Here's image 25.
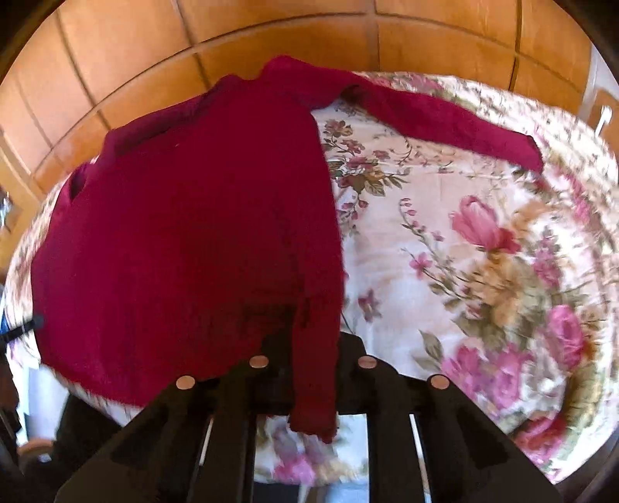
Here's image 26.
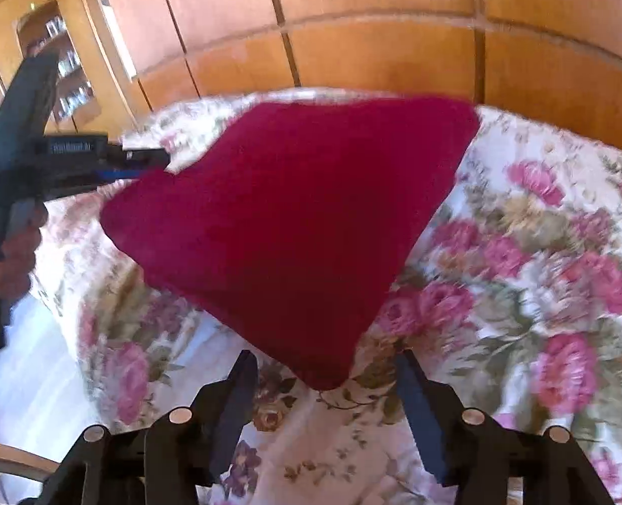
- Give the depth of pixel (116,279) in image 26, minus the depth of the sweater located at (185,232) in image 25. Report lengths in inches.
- 3.3 inches
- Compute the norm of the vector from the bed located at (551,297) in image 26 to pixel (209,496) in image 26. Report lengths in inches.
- 9.0 inches
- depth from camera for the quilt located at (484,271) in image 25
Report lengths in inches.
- 5.1 inches
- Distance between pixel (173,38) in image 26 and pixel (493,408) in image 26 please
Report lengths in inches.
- 38.2 inches
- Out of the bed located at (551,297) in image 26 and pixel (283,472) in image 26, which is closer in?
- pixel (283,472) in image 26
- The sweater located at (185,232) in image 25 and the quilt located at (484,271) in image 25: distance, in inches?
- 8.6 inches
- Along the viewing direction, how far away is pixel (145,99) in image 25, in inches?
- 16.3 inches
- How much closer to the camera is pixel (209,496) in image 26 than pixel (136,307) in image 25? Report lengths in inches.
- 0.9 inches
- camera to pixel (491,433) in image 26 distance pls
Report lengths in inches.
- 2.3 inches
